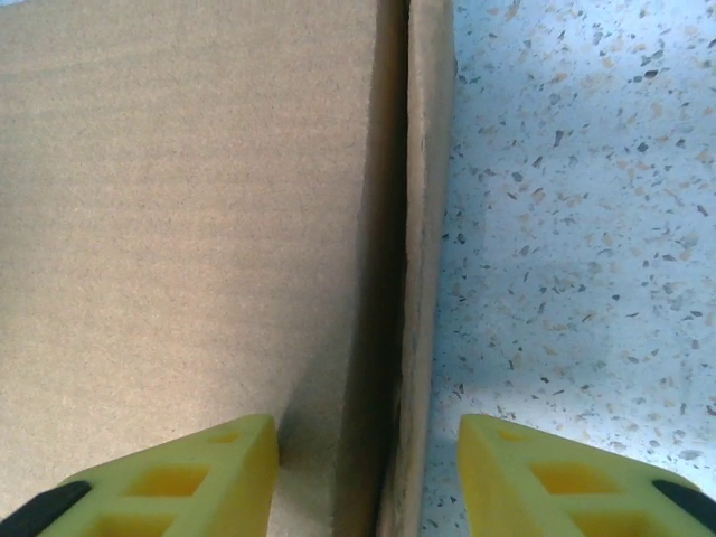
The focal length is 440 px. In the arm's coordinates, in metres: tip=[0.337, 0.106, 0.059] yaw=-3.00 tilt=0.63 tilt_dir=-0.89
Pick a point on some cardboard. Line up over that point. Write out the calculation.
Cardboard: at (205, 192)
Spot straight below the gripper: (372, 430)
Gap right in the picture ~ -0.046 m
Gap up in the picture ~ 0.058 m
Picture right, in the arm's axes = (cos(yaw), sin(yaw)) = (cos(-3.00), sin(-3.00)) = (-0.990, -0.141)
Picture up, in the arm's axes = (-sin(yaw), cos(yaw)) = (0.141, -0.990)
Move = gap right * picture right + gap up * picture up = -0.046 * (-0.990, -0.141) + 0.058 * (0.141, -0.990) = (0.054, -0.051) m
New position = tip + move = (0.337, 0.106) + (0.054, -0.051) = (0.391, 0.055) m
Distance to move = sqrt(0.054**2 + (-0.051)**2) = 0.074 m
Lined up to begin with (within 0.02 m)? 0.074 >= 0.02, so no
